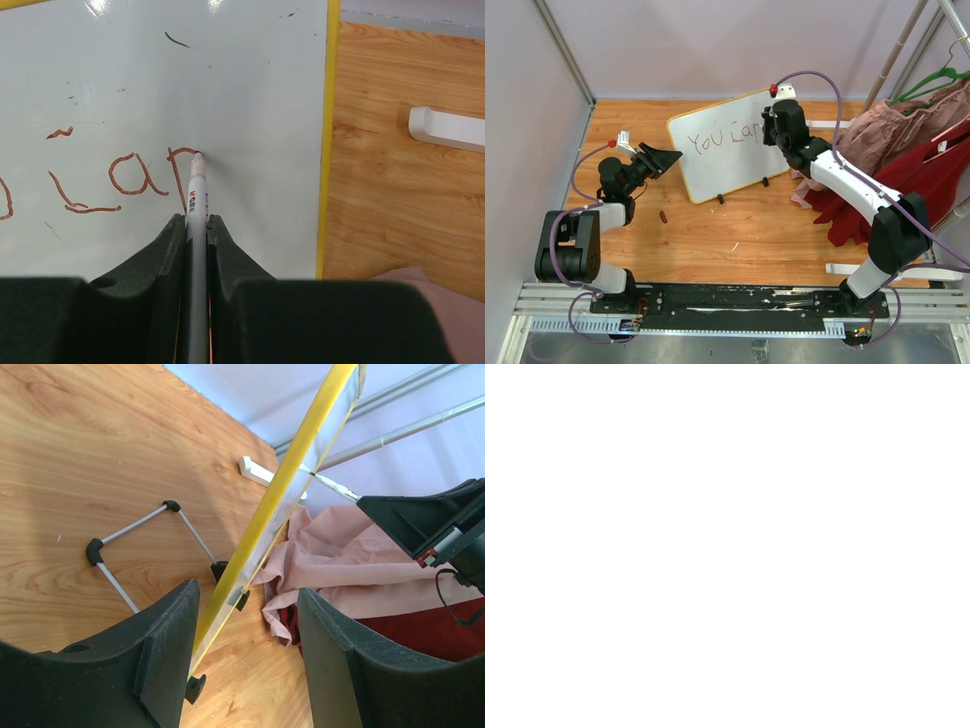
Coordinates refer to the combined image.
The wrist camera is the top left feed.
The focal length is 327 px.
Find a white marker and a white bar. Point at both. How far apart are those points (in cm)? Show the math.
White marker: pixel (197, 205), depth ≈ 15.0 cm
White bar: pixel (469, 133), depth ≈ 33.6 cm
Difference in the image plane ≈ 28.2 cm
Depth difference = 33.6 − 15.0 = 18.6 cm
Straight-line distance = √(difference in the image plane² + depth difference²) = √(28.2² + 18.6²) = 33.8 cm
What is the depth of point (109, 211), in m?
0.216
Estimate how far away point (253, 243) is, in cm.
24.4
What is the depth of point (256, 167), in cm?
19.8
